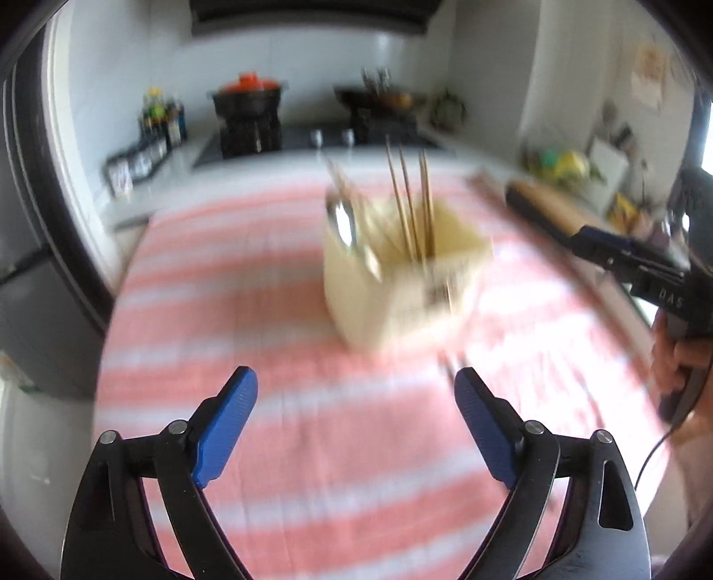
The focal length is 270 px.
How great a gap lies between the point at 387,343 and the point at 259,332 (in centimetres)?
15.0

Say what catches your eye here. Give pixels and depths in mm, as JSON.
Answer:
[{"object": "pink striped cloth", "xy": [267, 446], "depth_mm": 224}, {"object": "cream utensil holder", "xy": [401, 290], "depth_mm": 227}, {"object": "metal spoon", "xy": [345, 222], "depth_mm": 275}]

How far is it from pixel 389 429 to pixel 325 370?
0.301ft

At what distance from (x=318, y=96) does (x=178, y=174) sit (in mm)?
664

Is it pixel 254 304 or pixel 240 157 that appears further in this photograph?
pixel 240 157

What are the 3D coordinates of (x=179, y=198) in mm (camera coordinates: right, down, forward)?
(-382, -211, 488)

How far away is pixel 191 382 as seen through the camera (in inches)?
10.05

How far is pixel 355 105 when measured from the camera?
68.6 centimetres

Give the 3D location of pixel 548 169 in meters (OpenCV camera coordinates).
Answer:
(0.639, -0.415, 0.670)

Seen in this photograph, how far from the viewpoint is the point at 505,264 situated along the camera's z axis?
17.20 inches

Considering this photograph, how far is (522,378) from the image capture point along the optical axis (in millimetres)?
290

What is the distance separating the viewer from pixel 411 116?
0.743 metres

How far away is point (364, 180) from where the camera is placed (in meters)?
0.614

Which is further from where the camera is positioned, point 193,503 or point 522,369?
point 522,369

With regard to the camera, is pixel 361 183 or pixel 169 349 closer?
pixel 169 349

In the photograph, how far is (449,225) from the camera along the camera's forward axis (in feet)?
1.023

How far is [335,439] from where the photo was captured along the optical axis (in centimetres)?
23.6

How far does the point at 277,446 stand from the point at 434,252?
0.279 meters
